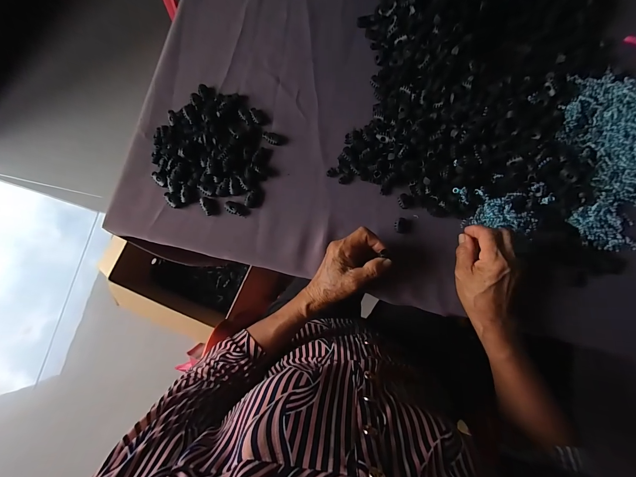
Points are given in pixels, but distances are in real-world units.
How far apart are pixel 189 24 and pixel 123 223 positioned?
13.32 inches

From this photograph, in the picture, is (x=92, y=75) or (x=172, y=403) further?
(x=92, y=75)

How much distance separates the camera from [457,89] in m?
0.407

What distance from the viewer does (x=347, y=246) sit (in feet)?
1.127

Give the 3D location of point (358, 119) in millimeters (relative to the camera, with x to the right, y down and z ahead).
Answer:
(63, -185, 434)

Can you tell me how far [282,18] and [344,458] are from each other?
59.1cm

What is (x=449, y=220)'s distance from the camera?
0.409 meters

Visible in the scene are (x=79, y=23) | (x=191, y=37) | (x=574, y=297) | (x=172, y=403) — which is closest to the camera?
(x=172, y=403)

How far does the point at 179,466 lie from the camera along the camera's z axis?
193 mm

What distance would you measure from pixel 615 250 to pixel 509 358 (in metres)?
0.242

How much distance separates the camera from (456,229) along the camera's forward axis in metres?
0.406

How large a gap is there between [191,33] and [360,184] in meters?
0.371

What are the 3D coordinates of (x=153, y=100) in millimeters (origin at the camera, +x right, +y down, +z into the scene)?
(-262, -221, 446)

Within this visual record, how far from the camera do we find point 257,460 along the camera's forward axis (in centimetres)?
18.6

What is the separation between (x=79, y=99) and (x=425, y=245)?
175.5cm

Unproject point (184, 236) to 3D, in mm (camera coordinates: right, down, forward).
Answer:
(-199, -4, 417)

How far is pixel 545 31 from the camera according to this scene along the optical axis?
0.438 m

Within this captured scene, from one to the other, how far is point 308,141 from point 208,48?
0.230 m

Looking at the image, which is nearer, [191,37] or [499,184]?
[499,184]

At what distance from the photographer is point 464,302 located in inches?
13.97

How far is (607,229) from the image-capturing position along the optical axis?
0.398 meters

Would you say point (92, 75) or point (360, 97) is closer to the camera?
point (360, 97)

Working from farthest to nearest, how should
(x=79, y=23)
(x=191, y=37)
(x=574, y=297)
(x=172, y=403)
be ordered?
(x=79, y=23), (x=191, y=37), (x=574, y=297), (x=172, y=403)
